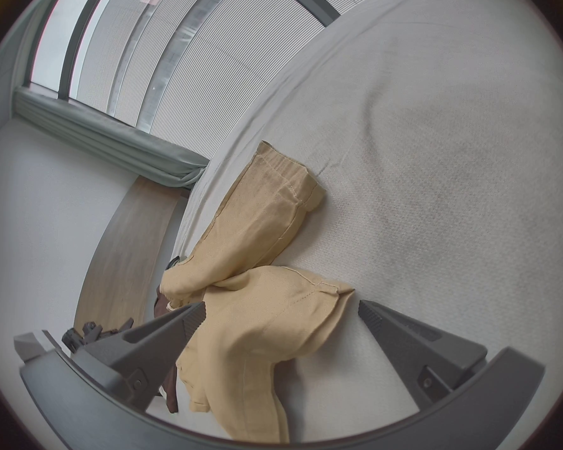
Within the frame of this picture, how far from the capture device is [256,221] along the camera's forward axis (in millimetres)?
138

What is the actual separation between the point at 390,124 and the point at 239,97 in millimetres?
1145

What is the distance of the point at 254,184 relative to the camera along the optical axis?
262mm

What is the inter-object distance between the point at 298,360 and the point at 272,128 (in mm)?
361

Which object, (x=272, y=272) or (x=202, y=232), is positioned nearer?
(x=272, y=272)

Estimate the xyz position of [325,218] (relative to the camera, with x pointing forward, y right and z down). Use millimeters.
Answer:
(127, 34, -5)

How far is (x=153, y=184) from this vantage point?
1078 millimetres

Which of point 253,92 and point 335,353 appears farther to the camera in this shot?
point 253,92

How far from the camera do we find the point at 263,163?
25.9 centimetres

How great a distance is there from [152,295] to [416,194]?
114.5 centimetres

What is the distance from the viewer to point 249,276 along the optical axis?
0.468ft

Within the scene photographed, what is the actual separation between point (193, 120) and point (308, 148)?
3.901ft

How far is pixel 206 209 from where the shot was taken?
1.654 feet

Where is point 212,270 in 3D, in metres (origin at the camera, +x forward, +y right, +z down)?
(0.155, -0.070, 0.046)

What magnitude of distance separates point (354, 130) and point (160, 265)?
3.818ft

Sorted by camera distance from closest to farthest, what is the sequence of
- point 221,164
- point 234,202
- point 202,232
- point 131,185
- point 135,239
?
1. point 234,202
2. point 202,232
3. point 221,164
4. point 135,239
5. point 131,185

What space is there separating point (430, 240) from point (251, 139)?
43.8 centimetres

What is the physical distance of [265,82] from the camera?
32.53 inches

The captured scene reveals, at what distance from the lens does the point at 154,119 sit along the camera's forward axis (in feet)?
2.802

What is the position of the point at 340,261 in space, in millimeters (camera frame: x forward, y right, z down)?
(105, 40, 25)

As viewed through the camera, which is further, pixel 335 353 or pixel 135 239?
pixel 135 239

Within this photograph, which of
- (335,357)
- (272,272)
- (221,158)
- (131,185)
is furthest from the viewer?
(131,185)

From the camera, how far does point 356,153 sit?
12.1 cm
